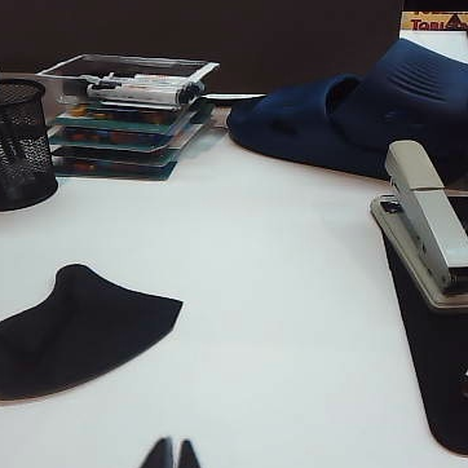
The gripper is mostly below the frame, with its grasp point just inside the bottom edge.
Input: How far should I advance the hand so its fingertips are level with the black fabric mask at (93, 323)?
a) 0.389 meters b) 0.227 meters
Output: b
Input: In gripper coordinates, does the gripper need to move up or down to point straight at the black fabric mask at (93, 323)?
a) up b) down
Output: b
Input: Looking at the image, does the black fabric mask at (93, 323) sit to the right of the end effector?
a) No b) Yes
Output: a
